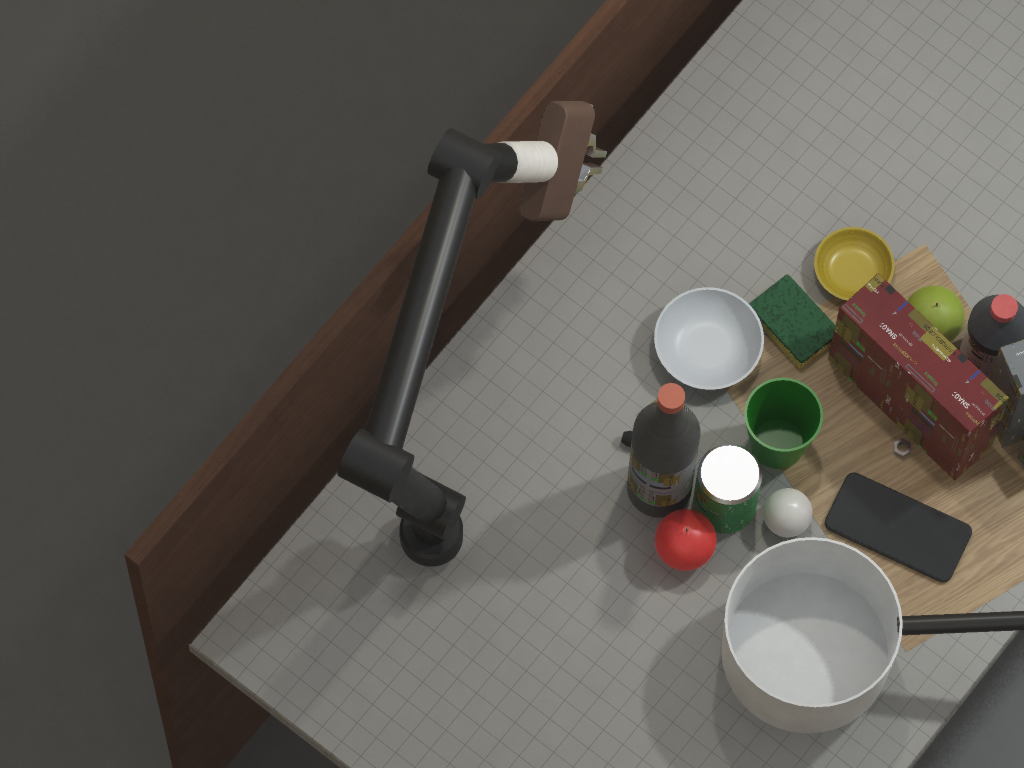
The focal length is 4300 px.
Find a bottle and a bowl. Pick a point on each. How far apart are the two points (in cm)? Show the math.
Bottle: at (663, 454), depth ≈ 480.7 cm
Bowl: at (709, 338), depth ≈ 506.6 cm
Offset in the image plane ≈ 14.7 cm
Depth offset = 506.6 − 480.7 = 25.9 cm
Total distance = √(offset in the image plane² + depth offset²) = √(14.7² + 25.9²) = 29.8 cm
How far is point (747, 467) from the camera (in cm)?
489.8
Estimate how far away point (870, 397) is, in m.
5.04
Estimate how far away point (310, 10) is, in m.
6.10
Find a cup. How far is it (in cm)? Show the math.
Position in the image: (782, 421)
Edges: (754, 454), (804, 384)
Apparent size = √((804 − 754)² + (454 − 384)²) = 86 px
Real size ≈ 9.9 cm
Distance from the camera = focal length × real size ÷ apparent size = 4300 × 9.9 ÷ 86 = 495.0 cm
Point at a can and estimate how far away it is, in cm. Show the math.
Position in the image: (728, 487)
Edges: (696, 482), (758, 494)
Apparent size = √((758 − 696)² + (494 − 482)²) = 63 px
Real size ≈ 7.2 cm
Distance from the camera = focal length × real size ÷ apparent size = 4300 × 7.2 ÷ 63 = 491.4 cm
